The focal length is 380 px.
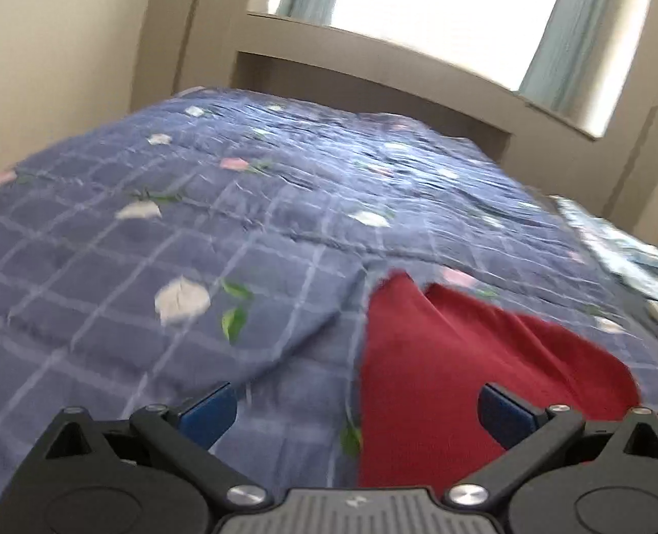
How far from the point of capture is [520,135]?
63.27 inches

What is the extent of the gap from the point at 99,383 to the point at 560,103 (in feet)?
8.249

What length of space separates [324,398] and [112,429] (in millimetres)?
172

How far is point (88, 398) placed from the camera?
183mm

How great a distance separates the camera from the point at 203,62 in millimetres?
1559

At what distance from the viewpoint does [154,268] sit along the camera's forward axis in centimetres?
29.5

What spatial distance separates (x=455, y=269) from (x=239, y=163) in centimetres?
34.9

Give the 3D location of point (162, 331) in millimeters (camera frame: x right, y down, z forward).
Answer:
(-116, 43, 243)

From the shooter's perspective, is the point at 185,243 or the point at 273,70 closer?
the point at 185,243

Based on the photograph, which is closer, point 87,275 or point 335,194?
point 87,275

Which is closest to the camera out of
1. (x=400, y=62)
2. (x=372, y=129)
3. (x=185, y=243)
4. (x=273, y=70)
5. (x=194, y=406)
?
(x=194, y=406)

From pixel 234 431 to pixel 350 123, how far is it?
101.5 centimetres

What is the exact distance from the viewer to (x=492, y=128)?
1.713 m

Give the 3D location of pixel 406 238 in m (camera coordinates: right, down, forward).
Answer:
(0.094, -0.035, 0.456)

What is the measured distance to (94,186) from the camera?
39.1cm

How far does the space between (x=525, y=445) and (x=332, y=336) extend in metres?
0.223

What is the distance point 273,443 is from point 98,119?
5.994ft

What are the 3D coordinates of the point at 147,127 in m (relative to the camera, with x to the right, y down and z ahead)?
(-0.344, -0.265, 0.621)

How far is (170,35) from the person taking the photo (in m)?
1.483

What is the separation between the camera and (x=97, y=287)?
10.21 inches

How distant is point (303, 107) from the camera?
44.02 inches

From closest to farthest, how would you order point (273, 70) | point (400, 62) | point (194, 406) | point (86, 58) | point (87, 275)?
1. point (194, 406)
2. point (87, 275)
3. point (86, 58)
4. point (400, 62)
5. point (273, 70)

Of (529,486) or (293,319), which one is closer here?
(529,486)
